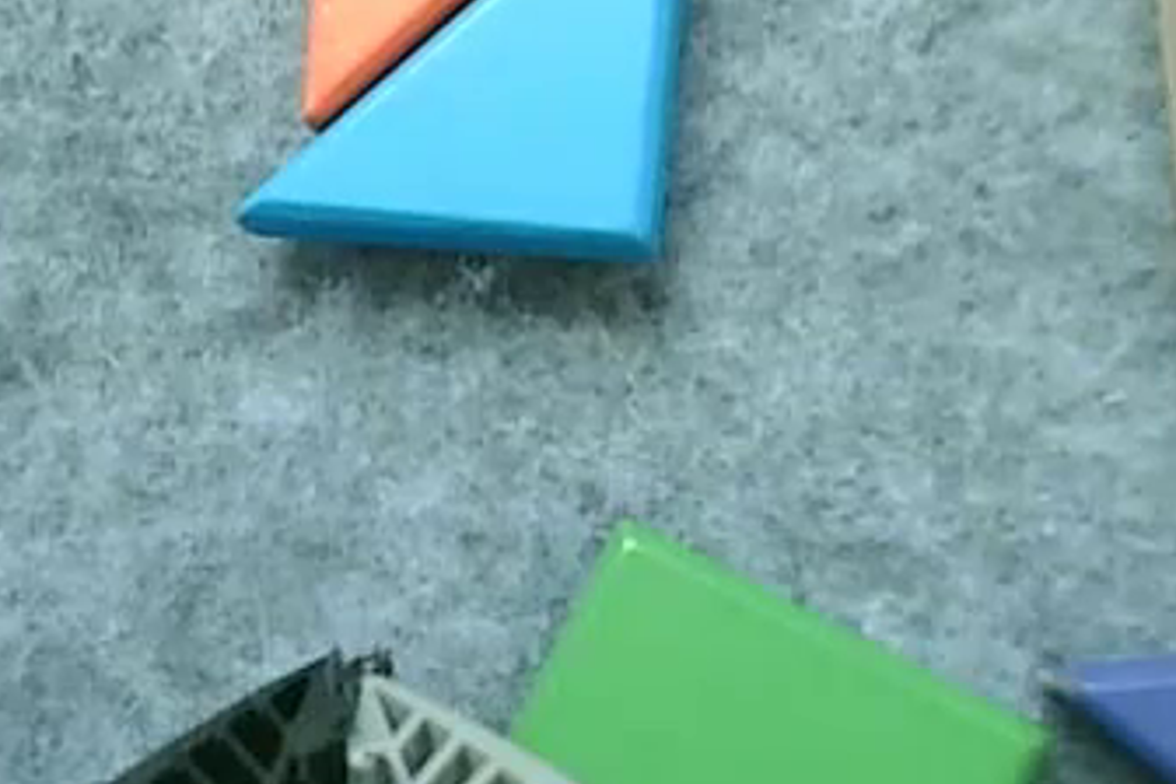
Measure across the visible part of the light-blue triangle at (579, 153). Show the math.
Actual span ≈ 2.5 cm
Edge pixels: (457, 14), (658, 243)
Apparent span = √((658 - 457)² + (243 - 14)²) = 305 px
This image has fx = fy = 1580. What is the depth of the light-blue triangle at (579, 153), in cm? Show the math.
Distance = focal length · actual span / apparent span = 1580 · 2.5 / 305 = 13.0 cm
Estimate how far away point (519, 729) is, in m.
0.124
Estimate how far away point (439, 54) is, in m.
0.127
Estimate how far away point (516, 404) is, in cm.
13.3
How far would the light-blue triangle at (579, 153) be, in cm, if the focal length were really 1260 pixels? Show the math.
Distance = focal length · actual span / apparent span = 1260 · 2.5 / 305 = 10.3 cm
